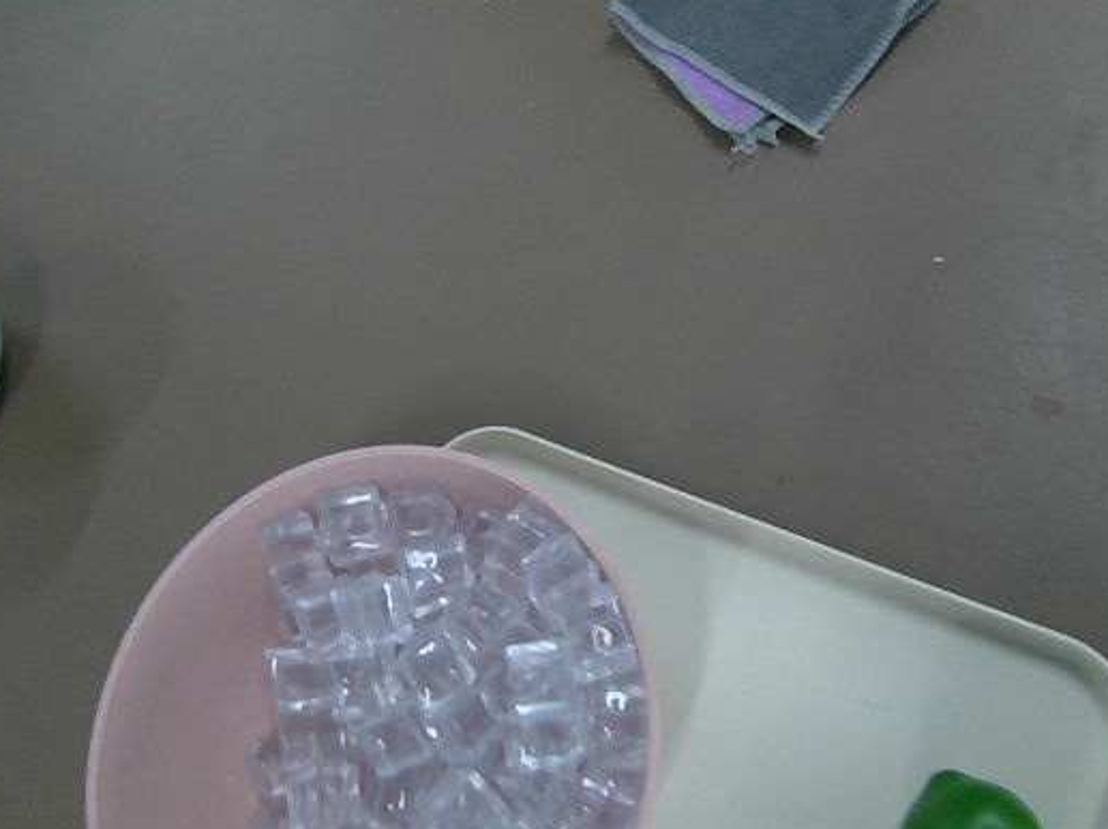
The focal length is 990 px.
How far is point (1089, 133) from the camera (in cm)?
44.4
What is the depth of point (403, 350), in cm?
48.3
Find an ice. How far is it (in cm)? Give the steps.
Position in the image: (352, 517)
Edges: (343, 487), (363, 566)
Span in pixels = √((363 - 343)² + (566 - 487)²) = 81 px
Real span ≈ 3.0 cm
Depth = focal length × real span / span in pixels = 990 × 3.0 / 81 = 36.7 cm
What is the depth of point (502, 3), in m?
0.54
